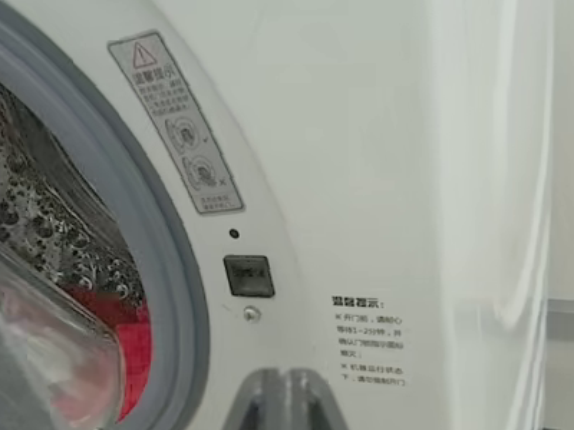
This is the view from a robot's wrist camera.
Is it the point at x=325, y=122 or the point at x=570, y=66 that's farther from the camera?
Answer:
the point at x=570, y=66
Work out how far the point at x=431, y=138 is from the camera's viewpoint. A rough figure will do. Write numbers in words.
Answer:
ten inches
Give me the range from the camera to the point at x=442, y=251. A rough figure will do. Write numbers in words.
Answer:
ten inches
